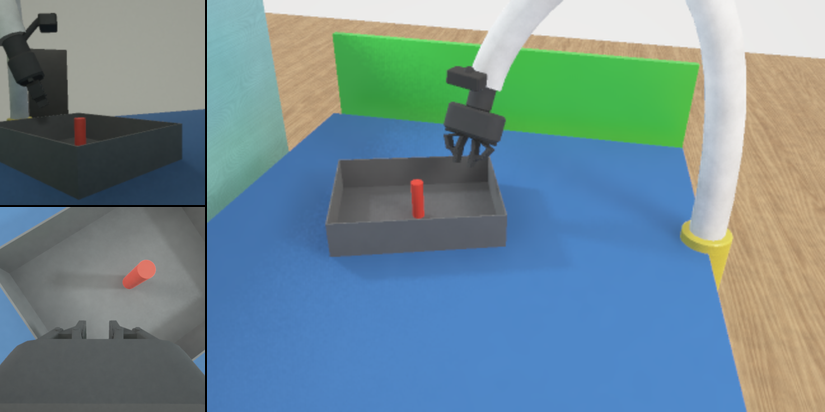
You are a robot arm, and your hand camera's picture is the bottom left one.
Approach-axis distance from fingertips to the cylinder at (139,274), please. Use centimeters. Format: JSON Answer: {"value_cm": 4.7}
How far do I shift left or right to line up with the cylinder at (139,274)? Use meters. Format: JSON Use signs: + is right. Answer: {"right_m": 0.048}
